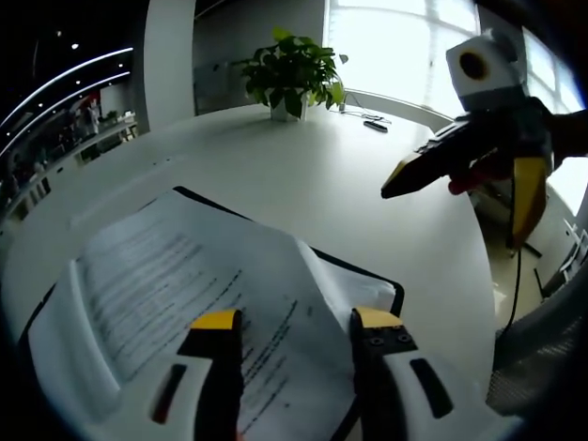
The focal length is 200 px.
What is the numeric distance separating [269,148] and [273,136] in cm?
10.1

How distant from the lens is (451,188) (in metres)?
0.136

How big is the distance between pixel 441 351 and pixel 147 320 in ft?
0.725

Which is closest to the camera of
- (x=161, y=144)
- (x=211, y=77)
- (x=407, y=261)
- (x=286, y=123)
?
(x=407, y=261)

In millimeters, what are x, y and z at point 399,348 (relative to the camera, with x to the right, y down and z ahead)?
(44, 54, 61)

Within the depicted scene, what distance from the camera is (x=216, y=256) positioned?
0.157 m

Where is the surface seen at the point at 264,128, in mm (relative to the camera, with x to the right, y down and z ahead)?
(-90, -281, 551)

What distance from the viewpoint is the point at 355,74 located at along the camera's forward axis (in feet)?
5.457

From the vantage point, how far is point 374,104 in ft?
5.611

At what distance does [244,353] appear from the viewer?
0.097 metres

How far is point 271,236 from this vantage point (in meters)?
0.178

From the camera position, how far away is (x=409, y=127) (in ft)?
2.916

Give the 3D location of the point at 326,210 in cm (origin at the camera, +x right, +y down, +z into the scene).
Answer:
(3.8, -1.1, 22.8)

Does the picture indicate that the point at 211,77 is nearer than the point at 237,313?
No

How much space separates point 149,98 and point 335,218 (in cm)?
271.3

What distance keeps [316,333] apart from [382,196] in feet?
0.370

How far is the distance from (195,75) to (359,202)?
11.895 ft

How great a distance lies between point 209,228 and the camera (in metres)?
0.187

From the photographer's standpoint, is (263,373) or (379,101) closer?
(263,373)

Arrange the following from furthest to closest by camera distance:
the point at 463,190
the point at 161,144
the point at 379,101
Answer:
the point at 379,101
the point at 161,144
the point at 463,190

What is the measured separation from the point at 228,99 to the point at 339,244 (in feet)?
10.311

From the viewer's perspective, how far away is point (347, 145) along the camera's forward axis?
0.433 metres
